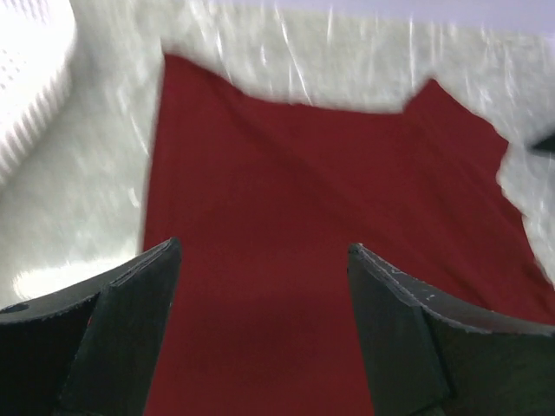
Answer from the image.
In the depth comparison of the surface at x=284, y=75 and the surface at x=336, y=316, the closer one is the surface at x=336, y=316.
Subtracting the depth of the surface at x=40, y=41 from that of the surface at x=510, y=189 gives 178 mm.
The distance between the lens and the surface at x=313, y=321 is 390 mm.
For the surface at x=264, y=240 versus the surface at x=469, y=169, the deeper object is the surface at x=469, y=169.
